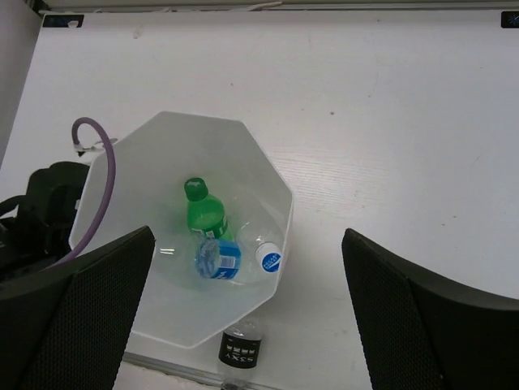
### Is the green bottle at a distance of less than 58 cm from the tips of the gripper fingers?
Yes

